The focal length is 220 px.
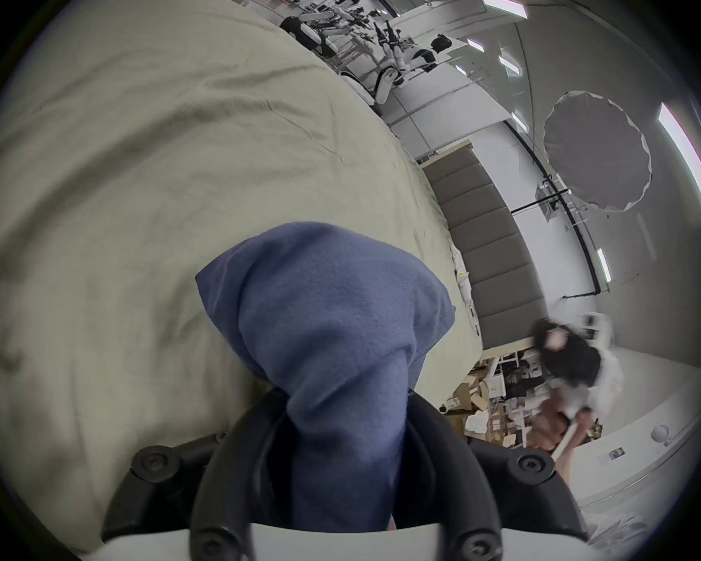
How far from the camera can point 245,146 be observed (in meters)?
0.148

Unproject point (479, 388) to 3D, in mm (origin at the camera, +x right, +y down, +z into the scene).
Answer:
(1208, 996, 1670)

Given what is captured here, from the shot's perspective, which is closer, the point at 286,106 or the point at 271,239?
the point at 271,239

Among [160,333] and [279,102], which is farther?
[279,102]

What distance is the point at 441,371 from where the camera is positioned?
1.110ft

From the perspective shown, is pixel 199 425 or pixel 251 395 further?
pixel 251 395

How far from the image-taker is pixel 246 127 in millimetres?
155

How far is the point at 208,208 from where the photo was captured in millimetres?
111

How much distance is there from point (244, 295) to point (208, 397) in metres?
0.056

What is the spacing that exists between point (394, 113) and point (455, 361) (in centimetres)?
397.3

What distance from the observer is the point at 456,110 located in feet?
7.442

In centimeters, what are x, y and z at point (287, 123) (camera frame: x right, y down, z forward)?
(-7.2, -18.5, 21.0)

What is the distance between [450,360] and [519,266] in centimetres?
74.5

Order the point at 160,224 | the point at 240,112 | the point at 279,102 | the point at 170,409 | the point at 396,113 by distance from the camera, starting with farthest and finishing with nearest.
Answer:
1. the point at 396,113
2. the point at 279,102
3. the point at 240,112
4. the point at 160,224
5. the point at 170,409

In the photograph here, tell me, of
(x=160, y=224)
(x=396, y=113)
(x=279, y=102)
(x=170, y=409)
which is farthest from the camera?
(x=396, y=113)

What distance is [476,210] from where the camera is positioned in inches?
38.80

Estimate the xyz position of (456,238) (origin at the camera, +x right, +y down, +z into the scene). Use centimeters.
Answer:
(54.3, -21.5, 103.6)

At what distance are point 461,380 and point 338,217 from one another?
1.468 ft

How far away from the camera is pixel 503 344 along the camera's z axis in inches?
32.06

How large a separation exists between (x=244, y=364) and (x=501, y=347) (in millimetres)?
1060

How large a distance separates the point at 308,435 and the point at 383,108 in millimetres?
4481

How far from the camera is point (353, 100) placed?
1.938ft

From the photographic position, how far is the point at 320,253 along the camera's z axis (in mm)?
80
